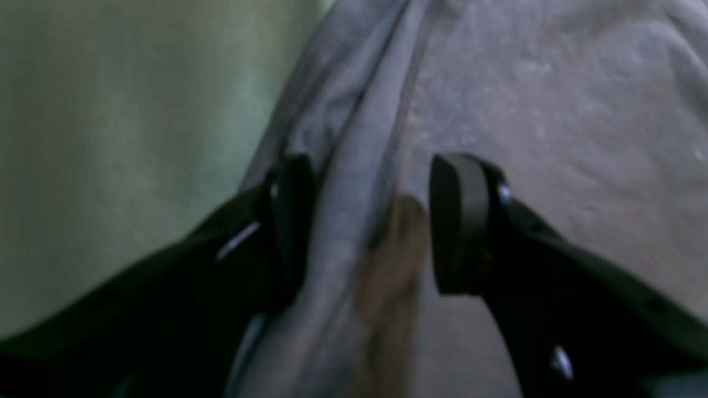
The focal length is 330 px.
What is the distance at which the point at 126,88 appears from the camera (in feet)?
0.38

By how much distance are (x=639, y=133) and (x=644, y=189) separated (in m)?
0.03

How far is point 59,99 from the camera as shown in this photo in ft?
0.37

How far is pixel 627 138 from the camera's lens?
182mm

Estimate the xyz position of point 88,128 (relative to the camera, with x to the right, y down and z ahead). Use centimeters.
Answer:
(-8.7, -2.3, 11.3)

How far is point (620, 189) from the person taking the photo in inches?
7.05

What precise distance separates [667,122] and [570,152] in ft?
0.26

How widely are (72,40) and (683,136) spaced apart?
0.994 feet

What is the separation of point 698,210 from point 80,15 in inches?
12.47

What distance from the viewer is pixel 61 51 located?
11.3 centimetres

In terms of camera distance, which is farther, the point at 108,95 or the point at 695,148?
the point at 695,148

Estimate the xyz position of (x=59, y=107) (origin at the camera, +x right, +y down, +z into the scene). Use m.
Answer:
(-0.095, -0.029, 0.112)

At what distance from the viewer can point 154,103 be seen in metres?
0.12

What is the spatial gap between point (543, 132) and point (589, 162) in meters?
0.03

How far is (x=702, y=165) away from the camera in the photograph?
187 millimetres

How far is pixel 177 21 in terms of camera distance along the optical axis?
12.3 cm

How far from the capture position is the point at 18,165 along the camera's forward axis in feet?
0.35

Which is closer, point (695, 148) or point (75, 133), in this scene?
point (75, 133)

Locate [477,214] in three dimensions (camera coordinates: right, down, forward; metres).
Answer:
(0.031, 0.004, 0.083)

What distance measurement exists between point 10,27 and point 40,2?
1.2 cm
